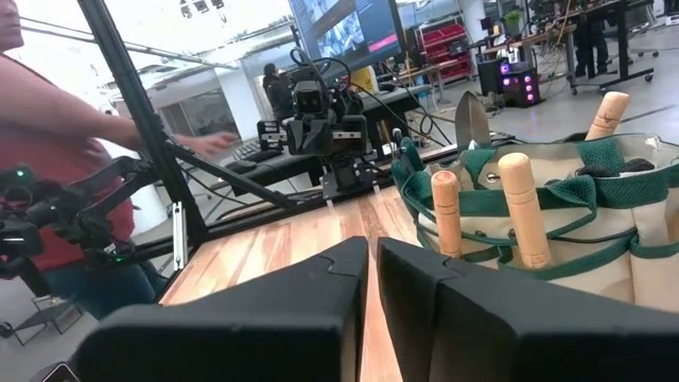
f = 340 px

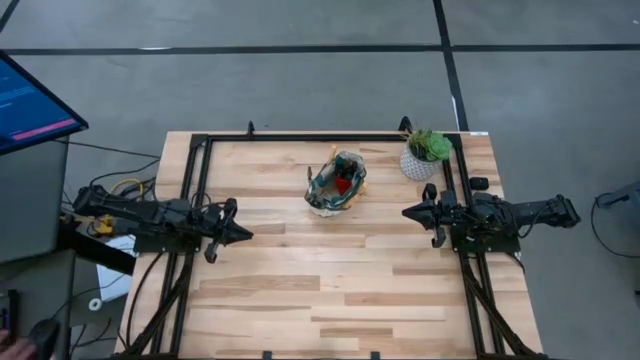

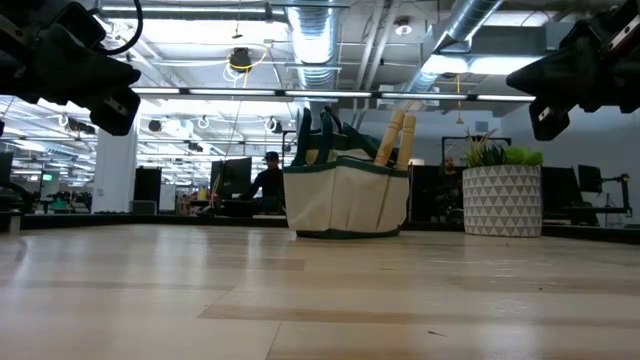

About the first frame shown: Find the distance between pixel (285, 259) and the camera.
From where the picture was taken, pixel (285, 259) is about 575 millimeters away.
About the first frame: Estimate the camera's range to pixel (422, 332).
The scene depth at pixel (422, 332) is 65 millimeters.
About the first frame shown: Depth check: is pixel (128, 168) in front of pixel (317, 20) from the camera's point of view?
Yes.
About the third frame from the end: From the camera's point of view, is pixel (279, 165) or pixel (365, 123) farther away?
Of the two, pixel (365, 123) and pixel (279, 165), the farther is pixel (279, 165).
